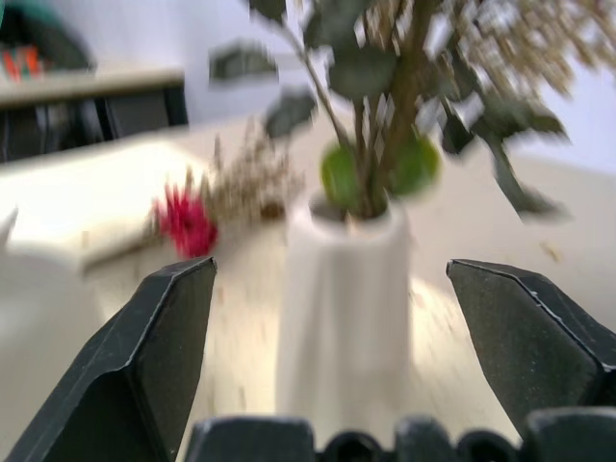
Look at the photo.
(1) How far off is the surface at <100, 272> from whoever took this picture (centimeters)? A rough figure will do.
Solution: About 35 cm
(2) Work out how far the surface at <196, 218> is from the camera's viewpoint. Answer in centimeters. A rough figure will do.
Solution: About 34 cm
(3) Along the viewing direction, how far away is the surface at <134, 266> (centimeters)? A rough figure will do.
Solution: About 36 cm
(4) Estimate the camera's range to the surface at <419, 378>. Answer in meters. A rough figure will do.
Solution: About 0.25 m
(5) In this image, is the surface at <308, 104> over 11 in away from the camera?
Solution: No
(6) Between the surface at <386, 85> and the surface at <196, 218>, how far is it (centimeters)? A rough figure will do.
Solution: About 25 cm
